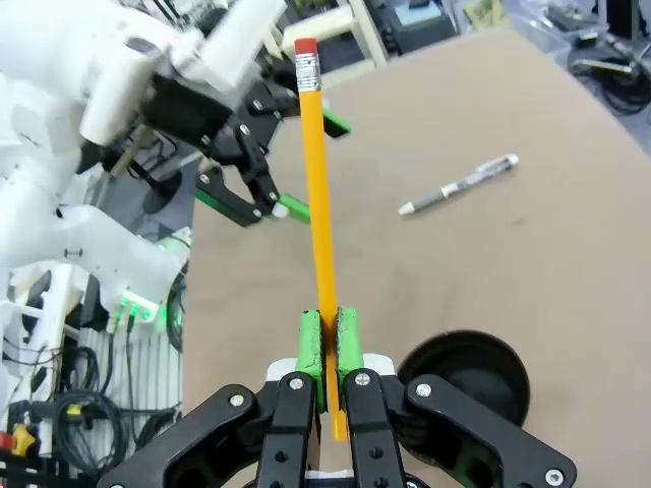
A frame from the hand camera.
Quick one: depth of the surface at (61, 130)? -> 25.0cm.
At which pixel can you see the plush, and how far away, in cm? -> Can't see any plush.
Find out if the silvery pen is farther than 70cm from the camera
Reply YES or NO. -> NO.
